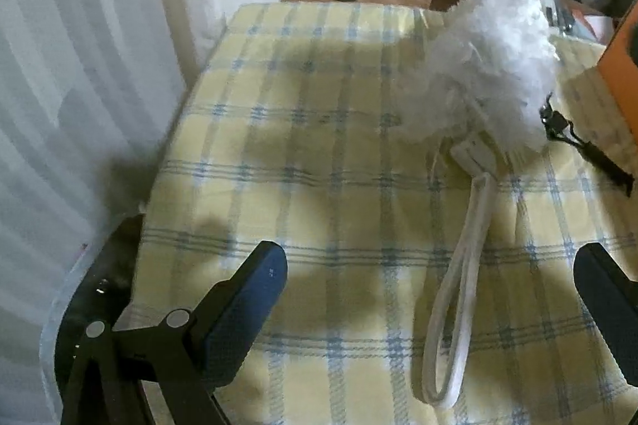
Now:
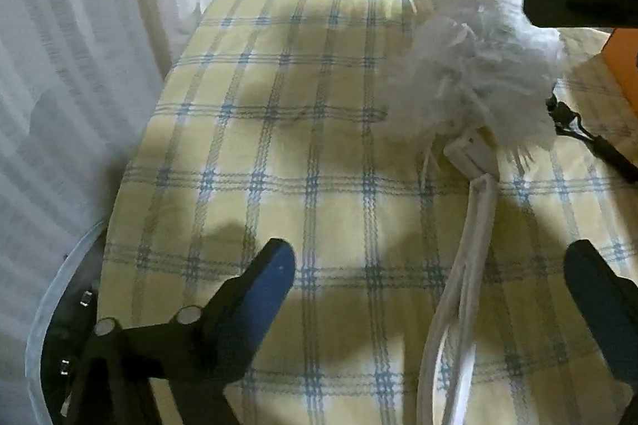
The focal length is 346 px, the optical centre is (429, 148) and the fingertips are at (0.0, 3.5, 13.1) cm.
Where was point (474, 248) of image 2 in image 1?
[473, 237]
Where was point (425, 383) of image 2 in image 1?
[430, 348]
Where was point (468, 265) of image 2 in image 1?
[468, 250]
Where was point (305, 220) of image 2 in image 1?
[330, 208]
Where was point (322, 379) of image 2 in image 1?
[342, 343]
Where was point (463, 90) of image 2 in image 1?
[468, 100]
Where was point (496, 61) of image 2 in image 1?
[496, 76]
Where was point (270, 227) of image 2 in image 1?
[300, 214]
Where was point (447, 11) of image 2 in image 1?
[456, 30]
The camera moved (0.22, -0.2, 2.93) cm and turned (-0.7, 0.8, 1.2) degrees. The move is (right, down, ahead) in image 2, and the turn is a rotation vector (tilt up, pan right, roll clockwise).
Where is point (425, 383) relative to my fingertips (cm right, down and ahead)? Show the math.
Match in image 1: (430, 348)
Lens distortion: too large to triangulate
Estimated depth ≈ 11.8 cm
Right of the camera ≈ -0.2 cm
Down from the camera ≈ 9.7 cm
From the fingertips = (right, down, depth) − fingertips = (-0.2, 9.7, 11.8) − (0.0, 3.5, 13.1) = (-0.2, 6.2, -1.3) cm
If I closed now, would that point be between the fingertips? no
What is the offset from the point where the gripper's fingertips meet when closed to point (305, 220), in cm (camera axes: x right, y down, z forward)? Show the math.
Match in image 1: (330, 208)
Lens distortion: too large to triangulate
Estimated depth ≈ 15.2 cm
Right of the camera ≈ -5.8 cm
Down from the camera ≈ 3.4 cm
From the fingertips = (right, down, depth) − fingertips = (-5.8, 3.4, 15.2) − (0.0, 3.5, 13.1) = (-5.8, -0.1, 2.1) cm
If I closed now, would that point be between the fingertips? no
